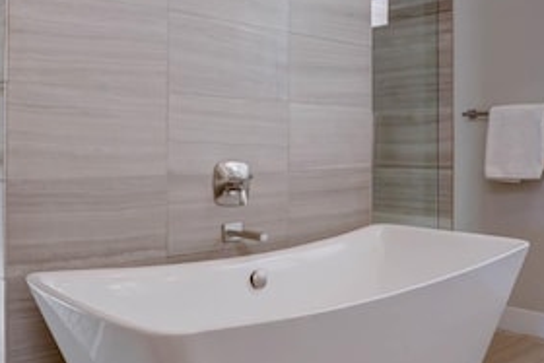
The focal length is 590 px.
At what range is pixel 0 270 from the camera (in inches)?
71.3

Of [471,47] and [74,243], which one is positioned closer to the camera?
[74,243]

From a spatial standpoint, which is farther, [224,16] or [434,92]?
[434,92]

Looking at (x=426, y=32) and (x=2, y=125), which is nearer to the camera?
(x=2, y=125)

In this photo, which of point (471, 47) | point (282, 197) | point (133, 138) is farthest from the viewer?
point (471, 47)

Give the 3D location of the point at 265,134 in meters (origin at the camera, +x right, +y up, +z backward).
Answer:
(-0.02, 0.20, -2.42)

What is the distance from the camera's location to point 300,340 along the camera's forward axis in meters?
1.44

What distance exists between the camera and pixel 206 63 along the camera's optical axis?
2.20 m

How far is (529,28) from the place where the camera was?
2911mm

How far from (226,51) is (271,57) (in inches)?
9.2

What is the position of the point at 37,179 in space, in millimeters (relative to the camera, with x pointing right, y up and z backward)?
(-698, 12, -1826)

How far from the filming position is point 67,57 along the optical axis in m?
1.86

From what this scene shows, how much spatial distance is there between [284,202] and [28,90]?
1119 mm

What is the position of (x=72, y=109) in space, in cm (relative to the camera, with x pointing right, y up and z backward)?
(-62, 23, -188)

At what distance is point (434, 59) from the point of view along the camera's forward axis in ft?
10.9

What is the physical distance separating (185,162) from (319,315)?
0.91 metres

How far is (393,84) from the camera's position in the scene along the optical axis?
324 cm

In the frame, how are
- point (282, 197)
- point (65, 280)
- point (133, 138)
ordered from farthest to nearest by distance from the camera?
point (282, 197) → point (133, 138) → point (65, 280)

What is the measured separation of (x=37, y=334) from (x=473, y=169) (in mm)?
2333

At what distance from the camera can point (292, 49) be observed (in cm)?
251

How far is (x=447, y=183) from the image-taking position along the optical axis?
3.35 m

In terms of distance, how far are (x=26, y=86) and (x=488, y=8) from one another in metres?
2.37

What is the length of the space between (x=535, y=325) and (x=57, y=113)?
250 centimetres
